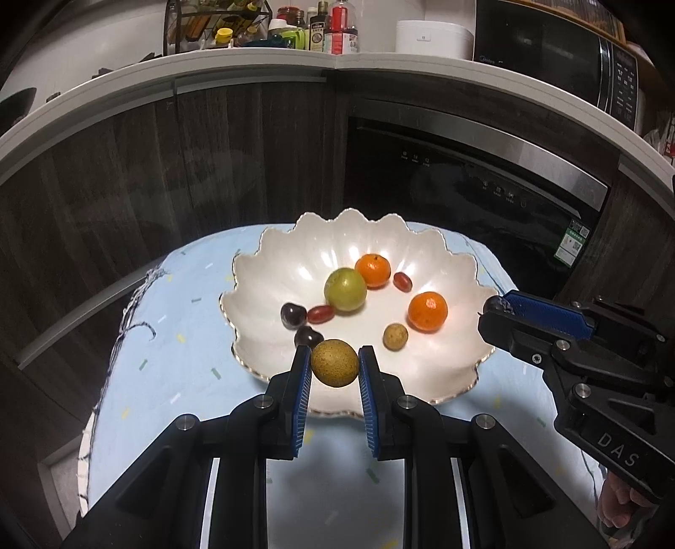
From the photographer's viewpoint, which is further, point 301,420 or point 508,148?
point 508,148

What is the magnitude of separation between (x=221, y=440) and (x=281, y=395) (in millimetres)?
28

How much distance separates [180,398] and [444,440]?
246 millimetres

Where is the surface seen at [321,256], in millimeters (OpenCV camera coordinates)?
(-15, -43, 348)

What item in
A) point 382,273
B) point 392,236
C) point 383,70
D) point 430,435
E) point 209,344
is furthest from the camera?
point 383,70

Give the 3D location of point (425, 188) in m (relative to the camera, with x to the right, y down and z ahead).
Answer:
(0.201, -0.215, 0.507)

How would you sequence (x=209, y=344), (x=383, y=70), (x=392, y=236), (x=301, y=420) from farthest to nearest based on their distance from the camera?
(x=383, y=70) > (x=392, y=236) > (x=209, y=344) > (x=301, y=420)

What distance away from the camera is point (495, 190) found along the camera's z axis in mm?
391

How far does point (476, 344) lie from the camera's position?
8.73 inches

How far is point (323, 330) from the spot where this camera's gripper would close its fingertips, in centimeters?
15.0

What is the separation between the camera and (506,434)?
0.057 metres

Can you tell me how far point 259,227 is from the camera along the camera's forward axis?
44.8cm

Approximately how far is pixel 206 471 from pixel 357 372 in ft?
0.251

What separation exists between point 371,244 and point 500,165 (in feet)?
0.988

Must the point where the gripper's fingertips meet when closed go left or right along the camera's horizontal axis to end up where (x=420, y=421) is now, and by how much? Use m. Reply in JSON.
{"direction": "right", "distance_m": 0.028}

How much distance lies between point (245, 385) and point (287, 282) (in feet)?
0.450

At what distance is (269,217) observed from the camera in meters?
0.612

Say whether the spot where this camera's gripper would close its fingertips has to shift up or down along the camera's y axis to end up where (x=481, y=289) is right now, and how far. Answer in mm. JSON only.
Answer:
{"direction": "up", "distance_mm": 33}

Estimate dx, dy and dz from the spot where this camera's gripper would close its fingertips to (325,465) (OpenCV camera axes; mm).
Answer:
(-6, 113, 50)

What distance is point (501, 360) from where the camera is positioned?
25.1 cm

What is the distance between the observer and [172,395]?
21.0 cm

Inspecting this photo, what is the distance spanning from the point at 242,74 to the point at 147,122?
20.0 centimetres

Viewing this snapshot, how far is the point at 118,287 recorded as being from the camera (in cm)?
39.8

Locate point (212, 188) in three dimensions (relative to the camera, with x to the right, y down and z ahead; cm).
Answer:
(-24.4, -20.3, 46.3)

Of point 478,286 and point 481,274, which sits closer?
point 478,286

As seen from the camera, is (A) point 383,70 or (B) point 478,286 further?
(A) point 383,70

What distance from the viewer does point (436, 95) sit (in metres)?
0.368
